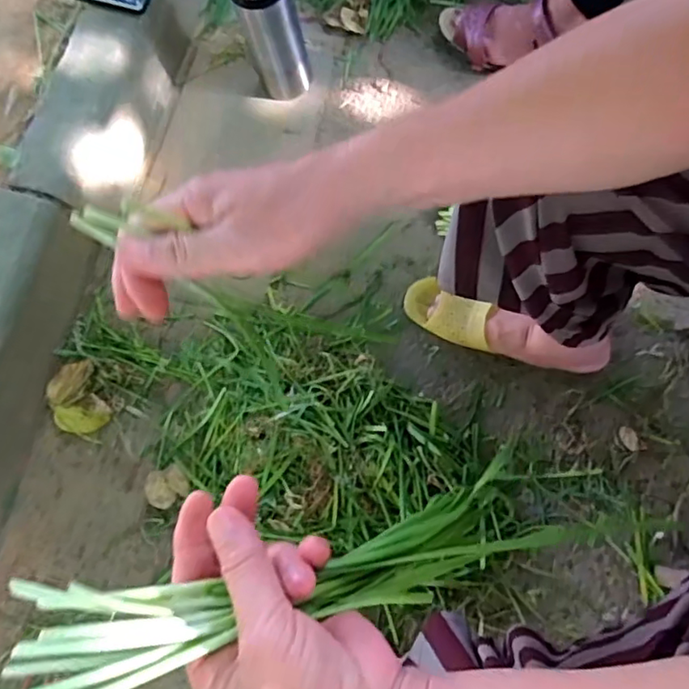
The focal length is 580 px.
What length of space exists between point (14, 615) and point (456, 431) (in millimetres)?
625

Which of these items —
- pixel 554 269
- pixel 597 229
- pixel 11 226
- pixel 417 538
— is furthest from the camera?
pixel 11 226

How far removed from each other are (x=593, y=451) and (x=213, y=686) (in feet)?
1.990

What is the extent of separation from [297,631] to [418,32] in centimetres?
90.8

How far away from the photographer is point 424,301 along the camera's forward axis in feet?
2.596

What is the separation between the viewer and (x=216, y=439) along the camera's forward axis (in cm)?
76.4

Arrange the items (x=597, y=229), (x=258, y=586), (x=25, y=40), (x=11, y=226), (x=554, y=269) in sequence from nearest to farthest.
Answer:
(x=258, y=586)
(x=597, y=229)
(x=554, y=269)
(x=11, y=226)
(x=25, y=40)

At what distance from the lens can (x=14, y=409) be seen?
79.0 centimetres

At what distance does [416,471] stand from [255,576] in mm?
463

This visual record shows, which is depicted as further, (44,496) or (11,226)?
(44,496)

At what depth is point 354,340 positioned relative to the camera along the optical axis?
0.804 meters

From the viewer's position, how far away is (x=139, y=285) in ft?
1.006

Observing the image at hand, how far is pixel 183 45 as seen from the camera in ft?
3.072

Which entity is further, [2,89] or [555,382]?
[2,89]

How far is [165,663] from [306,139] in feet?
2.592

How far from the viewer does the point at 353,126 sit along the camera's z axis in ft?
2.974

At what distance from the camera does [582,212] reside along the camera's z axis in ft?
1.230

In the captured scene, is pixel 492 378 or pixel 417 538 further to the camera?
pixel 492 378

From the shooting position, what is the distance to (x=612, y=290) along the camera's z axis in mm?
479

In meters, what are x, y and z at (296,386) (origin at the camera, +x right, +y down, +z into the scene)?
(-0.061, 0.054, 0.749)

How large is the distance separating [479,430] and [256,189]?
0.552m

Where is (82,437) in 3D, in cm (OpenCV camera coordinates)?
(-35.3, 12.4, 79.9)

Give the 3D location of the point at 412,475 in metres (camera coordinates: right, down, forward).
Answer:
(0.084, 0.159, 0.712)
